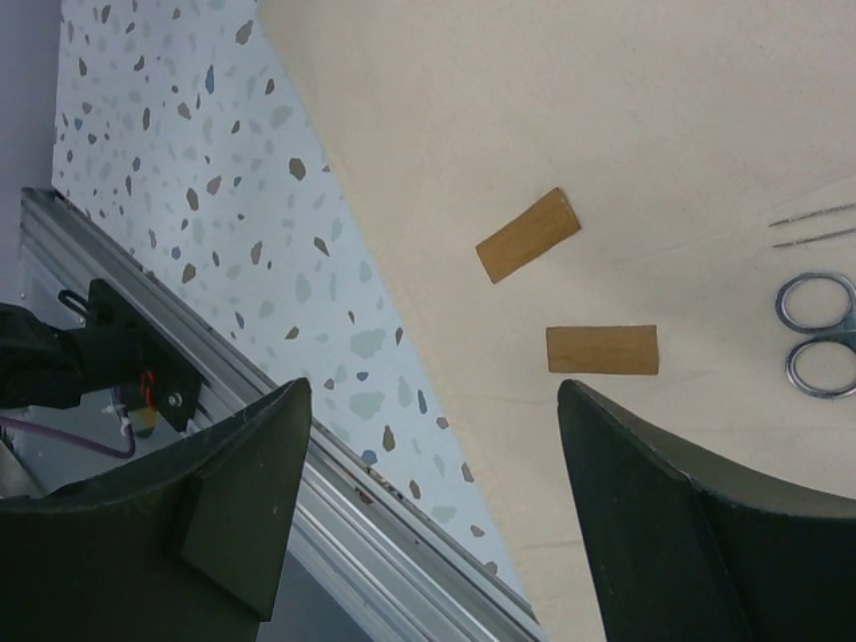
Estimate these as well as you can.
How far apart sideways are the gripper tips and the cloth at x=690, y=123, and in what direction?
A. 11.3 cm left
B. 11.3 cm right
B.
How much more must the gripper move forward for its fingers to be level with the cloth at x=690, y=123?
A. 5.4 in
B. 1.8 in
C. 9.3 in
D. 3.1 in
A.
